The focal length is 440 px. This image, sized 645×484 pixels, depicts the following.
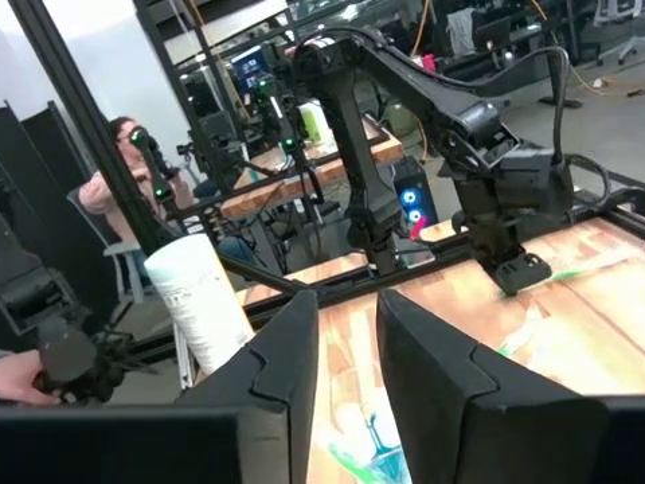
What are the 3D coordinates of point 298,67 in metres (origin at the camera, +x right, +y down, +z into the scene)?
(-0.035, -0.255, 0.636)

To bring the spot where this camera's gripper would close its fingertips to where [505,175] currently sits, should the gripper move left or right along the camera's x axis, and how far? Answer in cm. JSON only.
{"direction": "right", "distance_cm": 20.7}

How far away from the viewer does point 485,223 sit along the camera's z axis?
0.57m

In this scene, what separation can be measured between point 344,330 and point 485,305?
0.21 meters

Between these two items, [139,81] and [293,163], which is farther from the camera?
[139,81]

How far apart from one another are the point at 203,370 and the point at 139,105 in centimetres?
336.6

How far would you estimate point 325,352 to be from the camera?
66.4cm

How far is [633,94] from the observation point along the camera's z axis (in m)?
3.50

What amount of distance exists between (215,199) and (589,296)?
1.55m

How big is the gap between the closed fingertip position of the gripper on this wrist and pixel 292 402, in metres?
0.05

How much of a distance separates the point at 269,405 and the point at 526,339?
560 mm

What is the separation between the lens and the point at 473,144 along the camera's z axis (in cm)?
51.6

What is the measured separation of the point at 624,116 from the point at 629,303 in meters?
3.38

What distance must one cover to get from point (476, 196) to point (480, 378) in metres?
0.52

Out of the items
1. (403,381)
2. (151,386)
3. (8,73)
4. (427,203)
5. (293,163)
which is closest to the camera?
(403,381)

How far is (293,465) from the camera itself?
65 mm

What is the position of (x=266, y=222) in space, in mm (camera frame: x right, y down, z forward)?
(-252, -89, 1971)

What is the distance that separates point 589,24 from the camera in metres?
4.39

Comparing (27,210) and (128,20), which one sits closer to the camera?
(27,210)

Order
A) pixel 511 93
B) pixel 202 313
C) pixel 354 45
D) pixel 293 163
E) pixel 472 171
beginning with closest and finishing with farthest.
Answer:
pixel 472 171, pixel 354 45, pixel 202 313, pixel 293 163, pixel 511 93

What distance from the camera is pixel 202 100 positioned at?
11.811 ft

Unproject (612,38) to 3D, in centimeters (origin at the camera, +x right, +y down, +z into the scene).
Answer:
(291.1, -204.6, 438.3)

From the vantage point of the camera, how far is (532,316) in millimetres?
574

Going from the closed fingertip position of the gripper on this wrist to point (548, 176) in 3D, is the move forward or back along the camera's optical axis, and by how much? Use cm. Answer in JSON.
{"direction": "forward", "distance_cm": 37.2}

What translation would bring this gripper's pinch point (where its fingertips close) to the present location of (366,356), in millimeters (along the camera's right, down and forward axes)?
(54, 145, 513)

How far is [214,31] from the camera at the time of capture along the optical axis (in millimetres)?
4515
